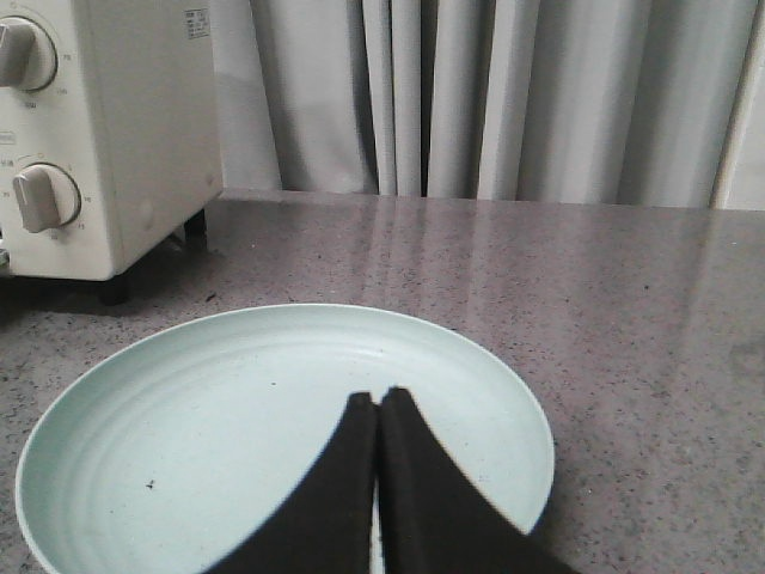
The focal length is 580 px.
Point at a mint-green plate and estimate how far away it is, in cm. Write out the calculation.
Position in the image: (163, 457)
Edges: (20, 466), (535, 400)
Size in the image = sqrt((535 - 20)^2 + (466 - 400)^2) = 519 px
True size: about 19.3 cm
Distance from the camera = focal length * true size / size in the image = 580 * 19.3 / 519 = 21.6 cm
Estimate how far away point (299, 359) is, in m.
0.310
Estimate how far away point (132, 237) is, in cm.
36.3
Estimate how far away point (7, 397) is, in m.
0.284
